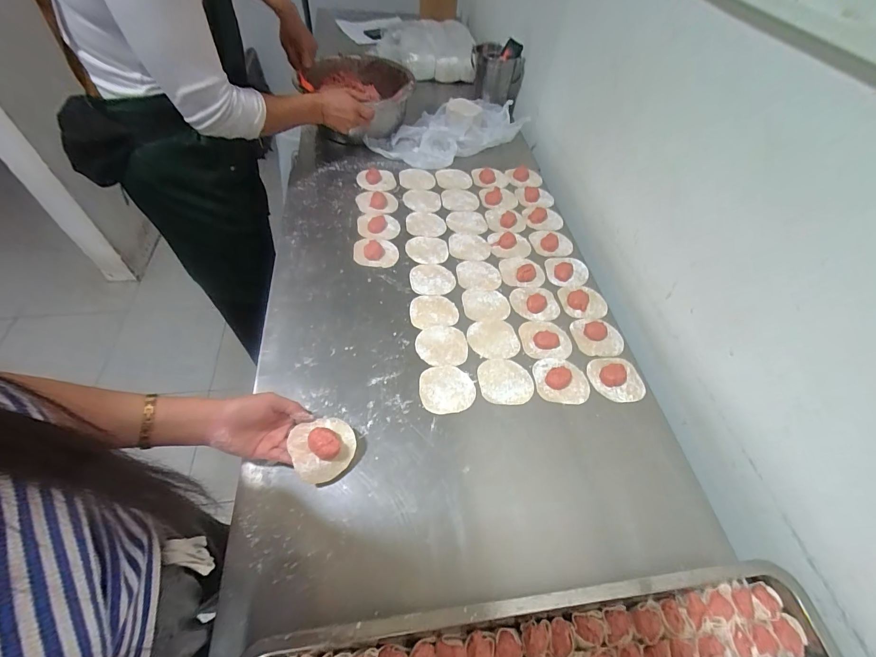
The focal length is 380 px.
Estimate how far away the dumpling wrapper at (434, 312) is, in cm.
66.6
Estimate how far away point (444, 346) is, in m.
0.619
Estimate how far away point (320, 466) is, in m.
0.453
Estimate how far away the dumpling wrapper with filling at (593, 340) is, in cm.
65.8
